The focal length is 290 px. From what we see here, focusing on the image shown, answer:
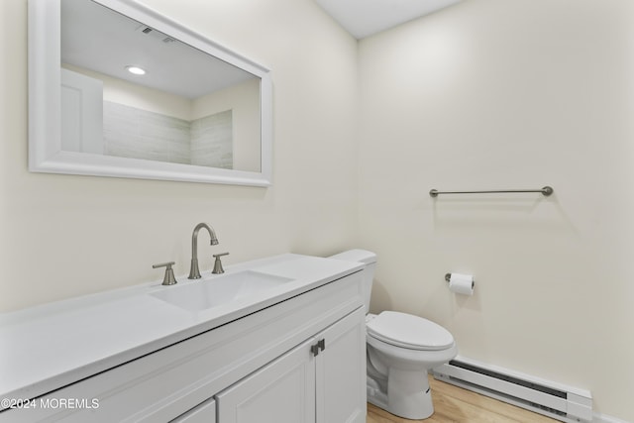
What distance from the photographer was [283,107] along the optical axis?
162cm

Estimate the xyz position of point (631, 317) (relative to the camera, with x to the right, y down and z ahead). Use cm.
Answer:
(154, 52, 142)

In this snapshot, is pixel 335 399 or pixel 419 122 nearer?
pixel 335 399

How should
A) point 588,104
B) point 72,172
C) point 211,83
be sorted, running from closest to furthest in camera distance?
point 72,172 → point 211,83 → point 588,104

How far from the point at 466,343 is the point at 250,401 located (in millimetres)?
1576

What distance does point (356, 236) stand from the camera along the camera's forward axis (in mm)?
2297

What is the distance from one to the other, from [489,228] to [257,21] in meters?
1.75

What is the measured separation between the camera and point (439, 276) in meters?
1.94

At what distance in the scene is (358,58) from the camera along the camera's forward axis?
7.55 feet

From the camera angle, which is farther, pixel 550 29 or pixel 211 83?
pixel 550 29

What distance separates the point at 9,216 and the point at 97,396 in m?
0.59

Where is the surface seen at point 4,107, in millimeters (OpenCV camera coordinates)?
(-839, -279, 776)

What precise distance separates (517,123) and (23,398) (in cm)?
220

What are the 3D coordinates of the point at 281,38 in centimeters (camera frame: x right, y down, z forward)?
(-20, -96, 160)

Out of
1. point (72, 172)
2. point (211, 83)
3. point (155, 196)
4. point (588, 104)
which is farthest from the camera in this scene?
point (588, 104)

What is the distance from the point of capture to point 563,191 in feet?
5.14

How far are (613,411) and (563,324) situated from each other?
0.44 metres

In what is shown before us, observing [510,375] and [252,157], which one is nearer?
[252,157]

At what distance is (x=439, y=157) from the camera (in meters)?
1.94

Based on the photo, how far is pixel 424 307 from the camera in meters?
2.00

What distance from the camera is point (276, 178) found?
1.57 meters

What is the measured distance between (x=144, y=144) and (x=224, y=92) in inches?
17.7

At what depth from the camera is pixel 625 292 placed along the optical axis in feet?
4.69
